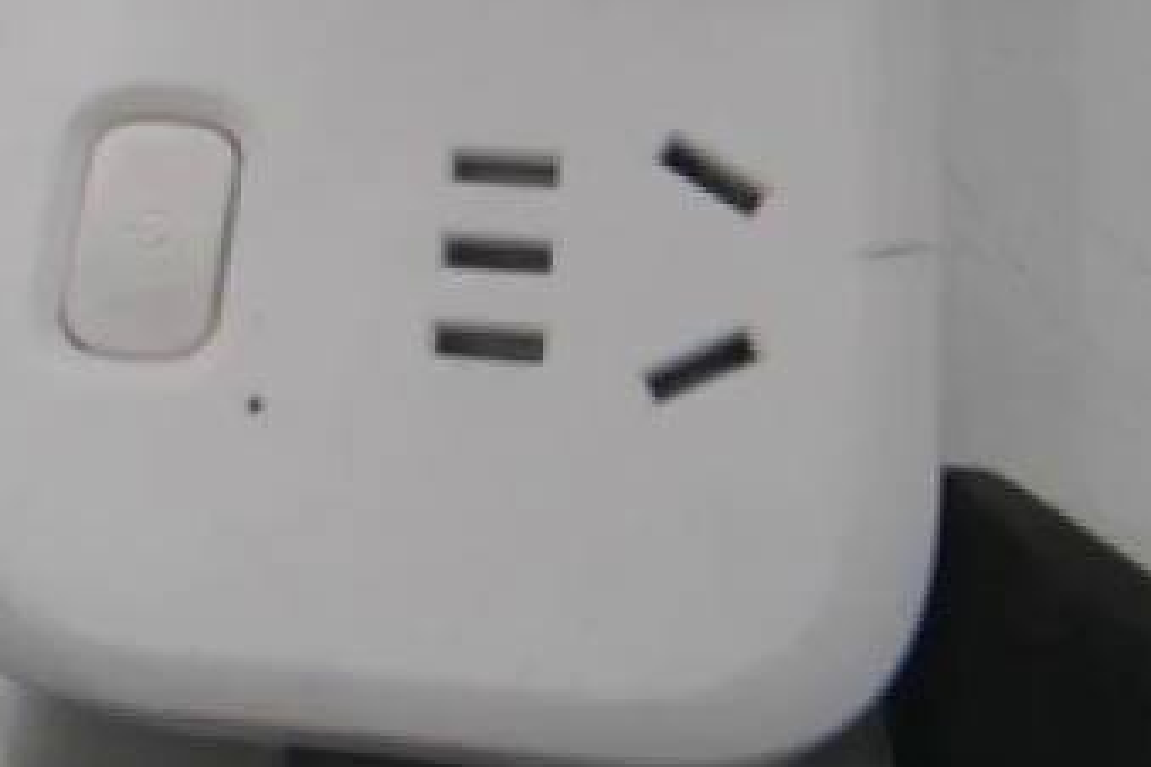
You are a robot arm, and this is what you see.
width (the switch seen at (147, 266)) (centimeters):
1
